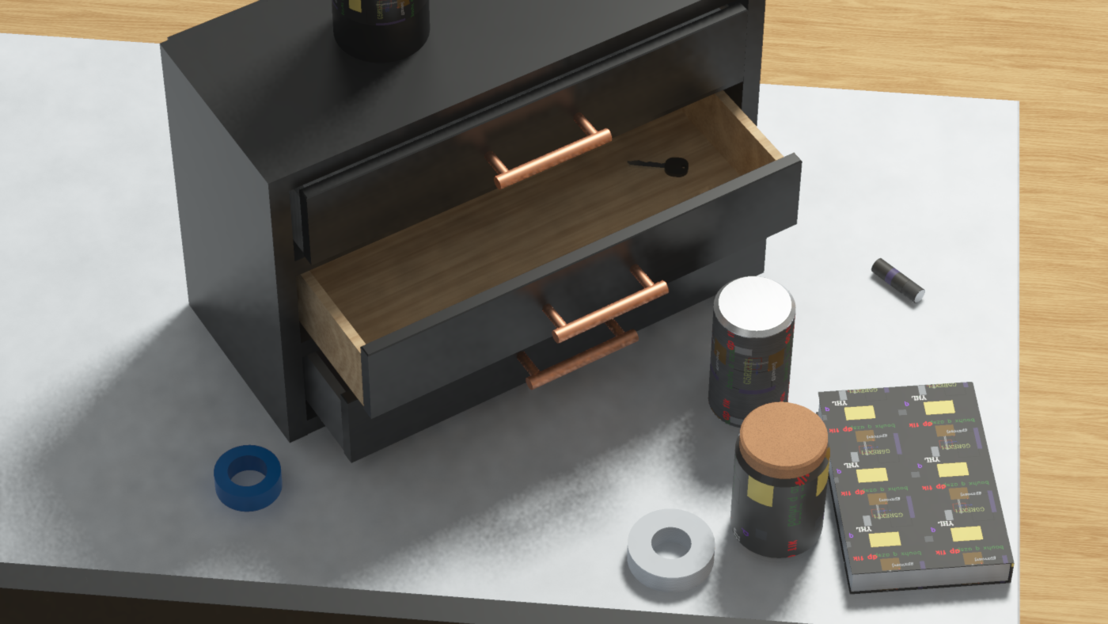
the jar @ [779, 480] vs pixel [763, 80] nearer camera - the jar @ [779, 480]
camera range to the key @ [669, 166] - 2.8 m
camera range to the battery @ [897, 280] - 2.9 m
